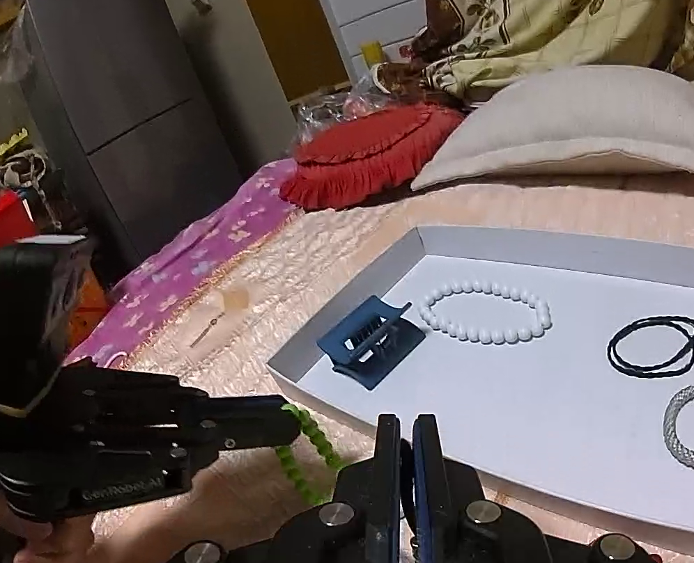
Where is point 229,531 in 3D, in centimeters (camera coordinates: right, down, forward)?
(-7.9, 15.5, 23.3)

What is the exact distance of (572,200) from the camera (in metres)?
0.418

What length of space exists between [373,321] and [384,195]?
1.088 feet

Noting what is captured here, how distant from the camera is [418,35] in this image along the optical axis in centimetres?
101.2

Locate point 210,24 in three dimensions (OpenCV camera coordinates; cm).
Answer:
(-64.1, -116.7, 163.1)

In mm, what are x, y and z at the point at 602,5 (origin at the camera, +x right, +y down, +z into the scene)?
(525, -624, 672)

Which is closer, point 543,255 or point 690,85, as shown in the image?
point 543,255

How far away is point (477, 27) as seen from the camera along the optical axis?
0.947 metres

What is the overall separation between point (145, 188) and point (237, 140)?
2.251ft

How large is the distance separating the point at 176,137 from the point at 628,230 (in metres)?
1.522

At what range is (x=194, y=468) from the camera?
0.519 feet

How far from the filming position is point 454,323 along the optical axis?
312 millimetres

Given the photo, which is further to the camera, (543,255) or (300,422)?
(543,255)

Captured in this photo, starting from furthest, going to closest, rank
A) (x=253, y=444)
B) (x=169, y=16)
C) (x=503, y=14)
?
(x=169, y=16)
(x=503, y=14)
(x=253, y=444)

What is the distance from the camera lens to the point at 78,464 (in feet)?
0.419

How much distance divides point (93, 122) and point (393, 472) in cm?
152.4

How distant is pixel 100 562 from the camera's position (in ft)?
0.774

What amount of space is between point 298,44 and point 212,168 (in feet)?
1.874

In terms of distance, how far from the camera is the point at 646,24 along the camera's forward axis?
585 millimetres

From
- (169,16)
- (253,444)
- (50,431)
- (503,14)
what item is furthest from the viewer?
(169,16)

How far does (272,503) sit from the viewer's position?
9.49 inches

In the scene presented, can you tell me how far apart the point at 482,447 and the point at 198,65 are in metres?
2.116
